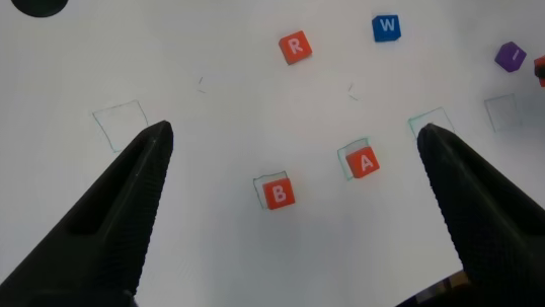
Input: What's the depth to the spot at (499, 4)? Round it.
Output: about 19 in
Input: Can you tell if the spot at (154, 111) is more than 7 in away from the camera? Reply YES or NO.
Output: YES
Input: Is distance camera to the spot at (411, 264) smaller than 40 in? Reply YES or NO.
Output: YES
Input: Which one's nearer, the spot at (35, 128) or the spot at (532, 122)?
Output: the spot at (35, 128)
Input: Estimate depth: the spot at (211, 279). Round it.
Output: about 14 in
Input: the depth at the spot at (190, 304)? Round it.
Output: about 14 in
